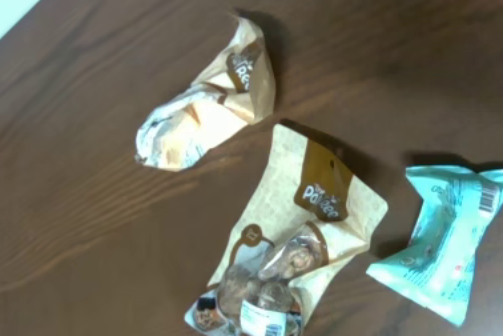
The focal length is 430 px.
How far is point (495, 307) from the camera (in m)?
0.35
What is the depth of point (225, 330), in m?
0.43
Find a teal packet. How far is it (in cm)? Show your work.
Location: (429, 271)
Opposite edges: (414, 300), (464, 168)
Size in pixels = √((464 - 414)² + (300 - 168)²) = 141 px
Actual size ≈ 11.2 cm
Distance = focal length · actual size / size in pixels = 430 · 11.2 / 141 = 34.2 cm
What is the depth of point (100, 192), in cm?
54.1
